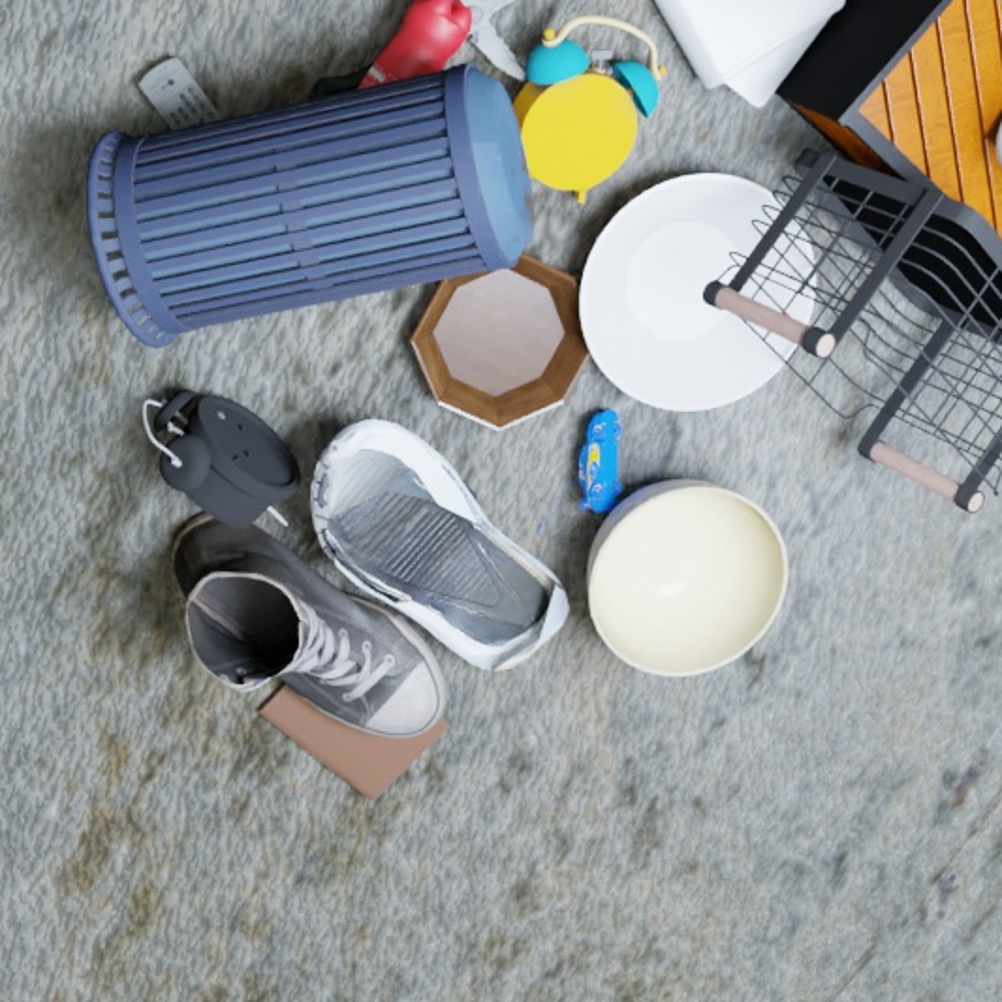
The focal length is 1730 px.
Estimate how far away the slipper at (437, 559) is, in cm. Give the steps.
Edges: (326, 448), (533, 655)
True span across the line of sight ~ 21.1 cm
Span in pixels = sqrt((533 - 326)**2 + (655 - 448)**2) = 293 px
Depth = focal length * true span / span in pixels = 1730 * 21.1 / 293 = 124.6 cm
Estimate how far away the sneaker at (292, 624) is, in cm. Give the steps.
Edges: (172, 556), (441, 724)
True span across the line of sight ~ 22.2 cm
Span in pixels = sqrt((441 - 172)**2 + (724 - 556)**2) = 317 px
Depth = focal length * true span / span in pixels = 1730 * 22.2 / 317 = 121.2 cm
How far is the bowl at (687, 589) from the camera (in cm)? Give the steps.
Edges: (586, 578), (788, 578)
True span across the line of sight ~ 15.0 cm
Span in pixels = 788 - 586 = 202 px
Depth = focal length * true span / span in pixels = 1730 * 15.0 / 202 = 128.5 cm
